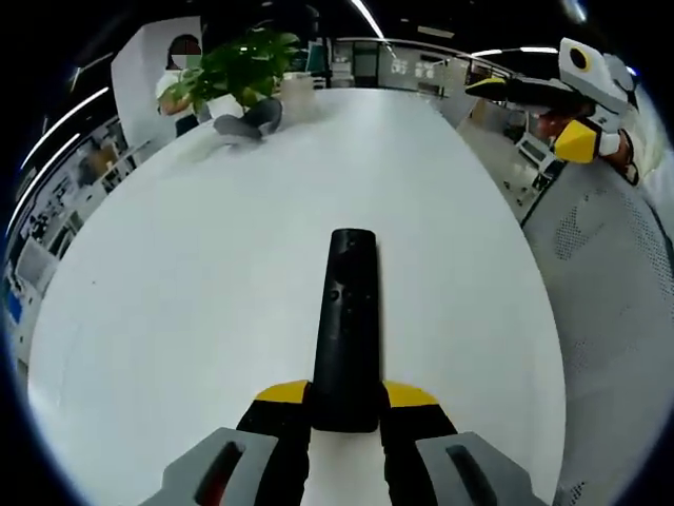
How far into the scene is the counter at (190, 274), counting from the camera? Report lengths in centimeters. 17.8
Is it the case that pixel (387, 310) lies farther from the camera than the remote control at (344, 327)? yes
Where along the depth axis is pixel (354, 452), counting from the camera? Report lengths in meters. 0.098
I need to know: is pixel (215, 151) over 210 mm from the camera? yes
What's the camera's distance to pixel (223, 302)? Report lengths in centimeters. 16.0
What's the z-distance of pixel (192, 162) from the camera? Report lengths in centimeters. 37.3
